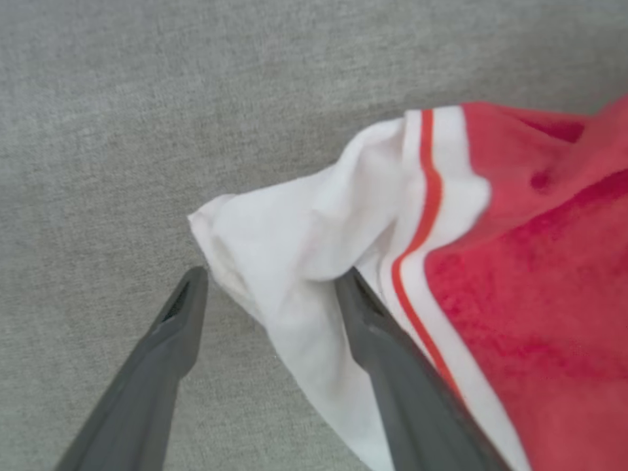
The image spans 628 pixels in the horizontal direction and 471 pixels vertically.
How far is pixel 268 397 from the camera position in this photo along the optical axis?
12.7 centimetres

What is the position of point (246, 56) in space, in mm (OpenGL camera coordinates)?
(-25, 66, -118)

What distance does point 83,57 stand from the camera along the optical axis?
0.113 m

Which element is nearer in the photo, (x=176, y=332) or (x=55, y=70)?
(x=176, y=332)

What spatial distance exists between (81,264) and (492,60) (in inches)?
6.85

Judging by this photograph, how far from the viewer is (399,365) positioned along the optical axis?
0.071 metres

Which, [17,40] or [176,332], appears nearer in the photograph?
[176,332]

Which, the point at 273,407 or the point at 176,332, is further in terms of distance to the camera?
the point at 273,407

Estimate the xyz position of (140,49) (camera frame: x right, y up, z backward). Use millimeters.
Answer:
(-65, 70, -115)

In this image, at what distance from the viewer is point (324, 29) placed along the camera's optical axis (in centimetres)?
11.9

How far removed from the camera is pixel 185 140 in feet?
0.383

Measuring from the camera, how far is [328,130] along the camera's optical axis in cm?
12.0

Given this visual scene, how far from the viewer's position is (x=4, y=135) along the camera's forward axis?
0.368 ft

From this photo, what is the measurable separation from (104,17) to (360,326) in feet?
0.472

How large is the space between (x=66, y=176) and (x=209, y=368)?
0.095m

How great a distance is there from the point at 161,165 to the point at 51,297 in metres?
0.072

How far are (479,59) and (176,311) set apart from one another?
0.441 ft

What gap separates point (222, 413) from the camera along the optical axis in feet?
0.414

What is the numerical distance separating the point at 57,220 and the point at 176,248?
50 mm

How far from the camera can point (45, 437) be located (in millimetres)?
122

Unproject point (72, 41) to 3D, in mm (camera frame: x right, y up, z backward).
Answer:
(-92, 75, -113)
